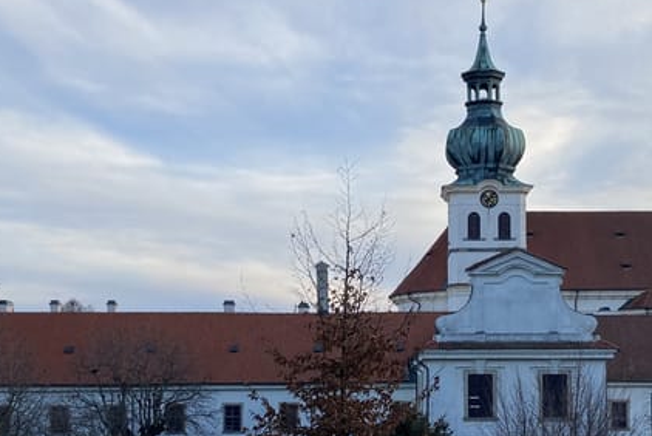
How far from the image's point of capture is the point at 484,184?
188ft

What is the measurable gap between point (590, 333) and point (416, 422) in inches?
727

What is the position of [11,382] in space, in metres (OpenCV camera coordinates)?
(-9.86, 5.21, 39.56)

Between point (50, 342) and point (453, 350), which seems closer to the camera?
point (453, 350)

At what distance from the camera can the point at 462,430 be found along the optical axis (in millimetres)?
36851

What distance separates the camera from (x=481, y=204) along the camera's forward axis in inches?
2265

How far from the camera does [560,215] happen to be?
198 ft

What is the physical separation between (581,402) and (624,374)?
11386mm

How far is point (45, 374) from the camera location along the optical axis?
42823mm

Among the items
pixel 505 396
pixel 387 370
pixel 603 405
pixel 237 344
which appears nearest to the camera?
pixel 387 370

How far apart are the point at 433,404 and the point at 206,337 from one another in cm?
1062

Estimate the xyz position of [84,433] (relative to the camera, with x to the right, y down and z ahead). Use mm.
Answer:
(-7776, 6985, 40296)

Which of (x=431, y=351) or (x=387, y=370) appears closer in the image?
(x=387, y=370)

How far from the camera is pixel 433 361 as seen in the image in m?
37.2

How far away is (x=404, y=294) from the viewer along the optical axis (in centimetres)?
6022

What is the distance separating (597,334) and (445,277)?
64.3 feet

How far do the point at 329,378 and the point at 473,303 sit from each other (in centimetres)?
2409

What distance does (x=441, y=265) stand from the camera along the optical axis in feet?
196

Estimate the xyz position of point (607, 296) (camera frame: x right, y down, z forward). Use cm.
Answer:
(1318, 364, 5661)

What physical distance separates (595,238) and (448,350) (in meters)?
23.8

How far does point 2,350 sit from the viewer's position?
4140 centimetres

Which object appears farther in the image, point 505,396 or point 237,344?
point 237,344

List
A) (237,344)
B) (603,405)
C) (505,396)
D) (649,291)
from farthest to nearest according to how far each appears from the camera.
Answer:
(649,291) > (237,344) > (505,396) > (603,405)
